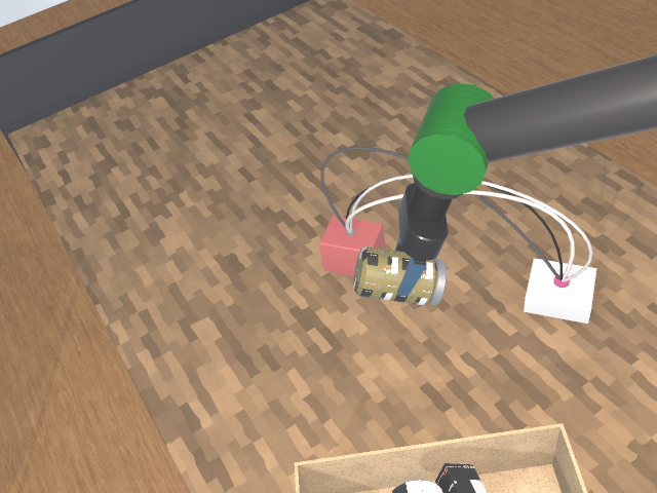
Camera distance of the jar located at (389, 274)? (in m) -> 1.010
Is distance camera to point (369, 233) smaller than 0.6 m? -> No.
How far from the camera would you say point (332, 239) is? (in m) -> 1.297
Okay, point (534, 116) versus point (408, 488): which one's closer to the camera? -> point (534, 116)
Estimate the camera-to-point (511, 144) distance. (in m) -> 0.778
